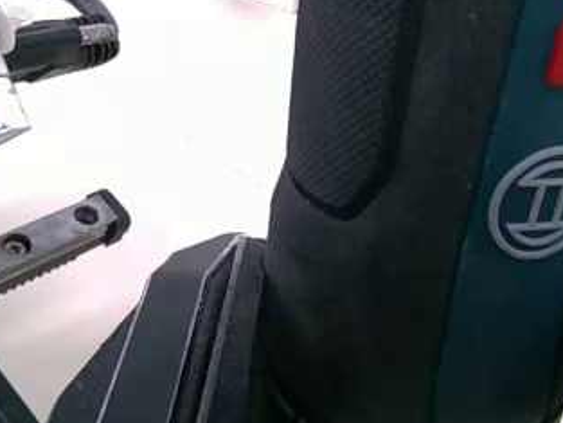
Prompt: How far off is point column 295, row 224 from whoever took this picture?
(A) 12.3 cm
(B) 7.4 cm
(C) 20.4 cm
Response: B

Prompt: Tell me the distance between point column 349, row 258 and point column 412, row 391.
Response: 1.6 cm.

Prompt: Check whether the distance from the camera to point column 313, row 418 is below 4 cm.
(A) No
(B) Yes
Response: A

